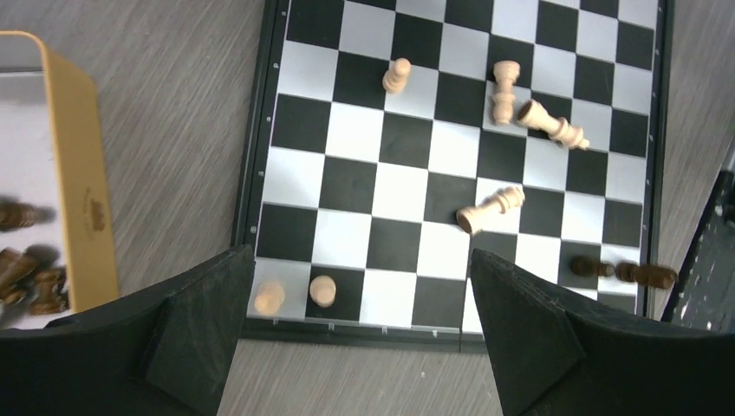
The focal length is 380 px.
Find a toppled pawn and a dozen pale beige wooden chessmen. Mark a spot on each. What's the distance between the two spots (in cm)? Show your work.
Toppled pawn: pixel (396, 74), depth ≈ 23.4 cm
Dozen pale beige wooden chessmen: pixel (476, 217), depth ≈ 25.3 cm
Offset in the image plane ≈ 10.5 cm
Depth offset = 25.3 - 23.4 = 1.9 cm
Distance = √(offset in the image plane² + depth offset²) = √(10.5² + 1.9²) = 10.7 cm
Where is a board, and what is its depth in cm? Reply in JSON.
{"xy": [368, 162], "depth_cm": 25.1}
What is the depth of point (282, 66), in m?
0.244
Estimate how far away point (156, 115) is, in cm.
24.6
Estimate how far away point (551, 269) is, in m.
0.273
